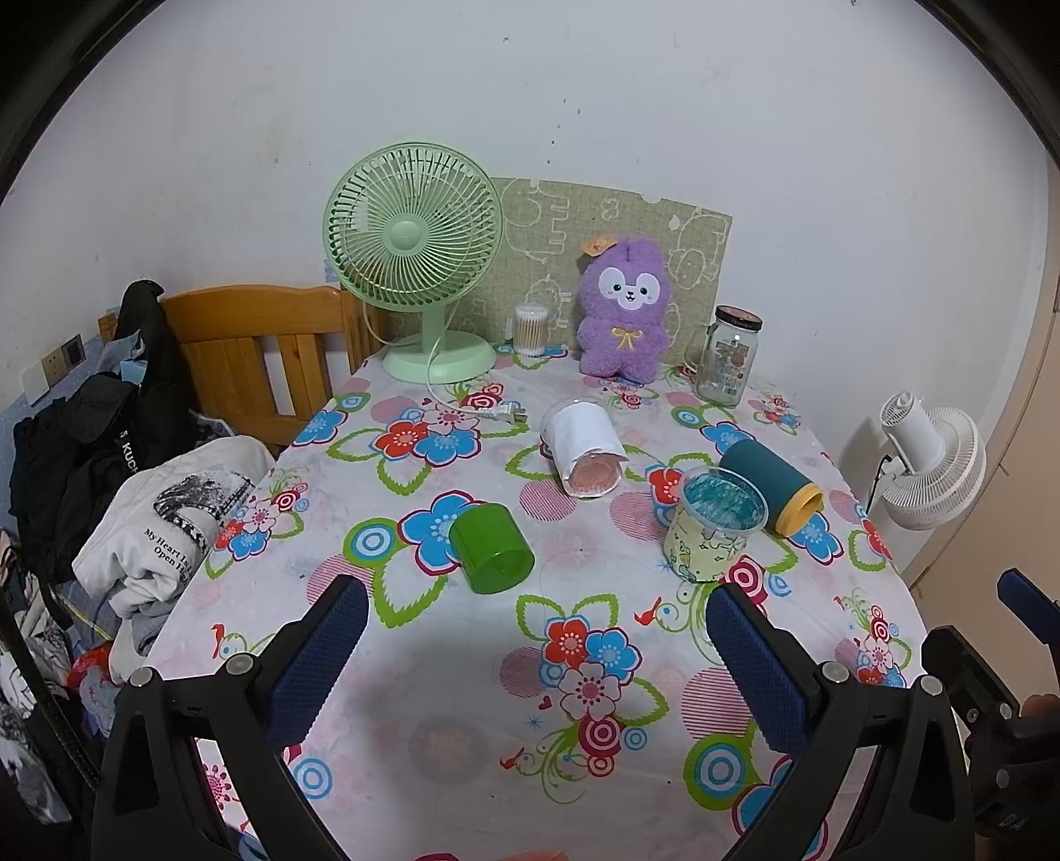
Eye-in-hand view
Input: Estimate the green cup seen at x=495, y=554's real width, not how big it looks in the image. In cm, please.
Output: 4.7 centimetres
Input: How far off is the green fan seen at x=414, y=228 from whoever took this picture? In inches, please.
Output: 15.2 inches
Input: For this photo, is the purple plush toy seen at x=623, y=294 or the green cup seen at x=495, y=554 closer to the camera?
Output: The green cup
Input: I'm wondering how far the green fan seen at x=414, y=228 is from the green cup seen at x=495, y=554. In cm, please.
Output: 36.0 centimetres
